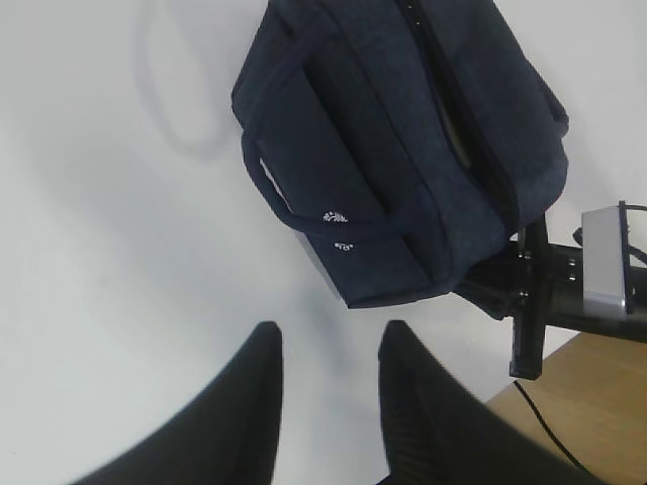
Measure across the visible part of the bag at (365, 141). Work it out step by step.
True span ≈ 19.2 cm
Endpoints: (270, 205), (516, 42)
Span in the image = sqrt((516 - 270)^2 + (205 - 42)^2) = 295 px
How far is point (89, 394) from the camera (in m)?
0.389
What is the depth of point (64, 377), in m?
0.385
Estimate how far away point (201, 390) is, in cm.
41.3
